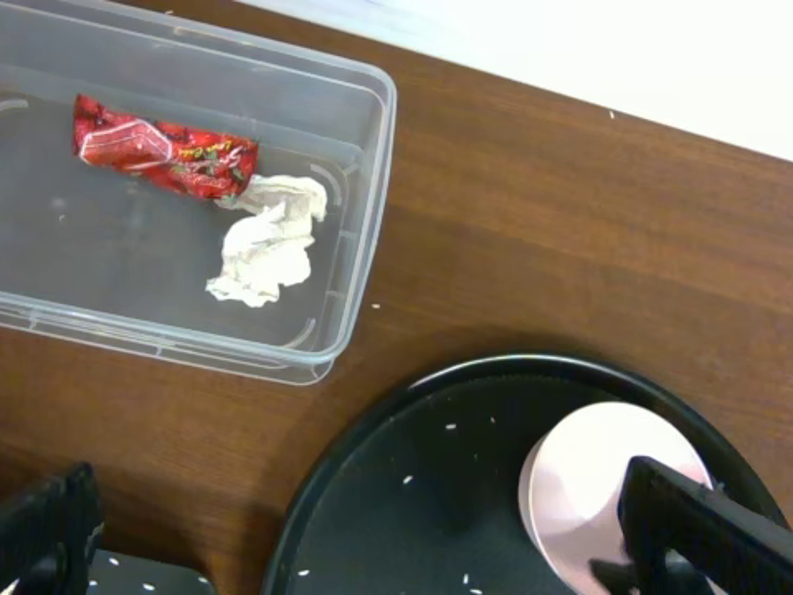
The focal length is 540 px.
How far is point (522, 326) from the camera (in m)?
0.404
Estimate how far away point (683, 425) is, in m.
0.383
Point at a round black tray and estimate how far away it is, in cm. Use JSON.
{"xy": [405, 528], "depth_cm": 34.9}
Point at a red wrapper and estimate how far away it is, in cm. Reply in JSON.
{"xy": [195, 162], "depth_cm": 38.0}
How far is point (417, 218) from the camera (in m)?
0.421
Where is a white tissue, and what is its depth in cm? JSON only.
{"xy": [284, 199], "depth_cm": 37.3}
